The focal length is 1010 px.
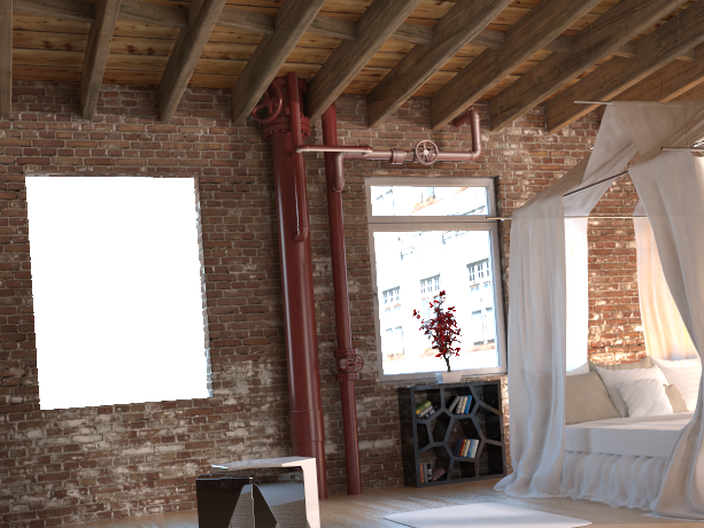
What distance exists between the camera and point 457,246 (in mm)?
9105

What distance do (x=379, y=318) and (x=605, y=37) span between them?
9.70ft

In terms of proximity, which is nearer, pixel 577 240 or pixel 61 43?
pixel 61 43

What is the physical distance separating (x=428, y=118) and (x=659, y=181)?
3.41 meters

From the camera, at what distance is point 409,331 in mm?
8849

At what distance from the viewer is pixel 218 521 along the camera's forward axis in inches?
195

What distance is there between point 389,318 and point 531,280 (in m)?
1.79

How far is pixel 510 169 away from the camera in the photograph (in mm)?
9279

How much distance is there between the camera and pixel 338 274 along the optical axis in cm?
836

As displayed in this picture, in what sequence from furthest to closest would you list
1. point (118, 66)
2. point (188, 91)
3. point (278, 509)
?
point (188, 91), point (118, 66), point (278, 509)

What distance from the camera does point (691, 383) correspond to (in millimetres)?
7755

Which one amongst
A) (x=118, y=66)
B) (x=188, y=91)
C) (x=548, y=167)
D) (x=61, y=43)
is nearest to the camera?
(x=61, y=43)

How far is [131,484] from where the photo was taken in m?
7.85

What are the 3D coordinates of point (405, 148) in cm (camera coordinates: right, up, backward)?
(47, 100, -897)

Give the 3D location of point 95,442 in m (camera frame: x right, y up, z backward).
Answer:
(-1.95, -1.37, -7.82)

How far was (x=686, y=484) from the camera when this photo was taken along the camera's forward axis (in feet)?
18.2

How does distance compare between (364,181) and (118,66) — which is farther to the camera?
(364,181)

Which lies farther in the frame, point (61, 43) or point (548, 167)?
point (548, 167)

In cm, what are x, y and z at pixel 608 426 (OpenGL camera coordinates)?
(175, -110, -674)

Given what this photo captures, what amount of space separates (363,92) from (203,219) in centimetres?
177

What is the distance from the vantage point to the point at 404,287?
29.2 ft

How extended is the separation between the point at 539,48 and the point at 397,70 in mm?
1294

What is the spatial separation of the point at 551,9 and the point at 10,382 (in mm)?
4739
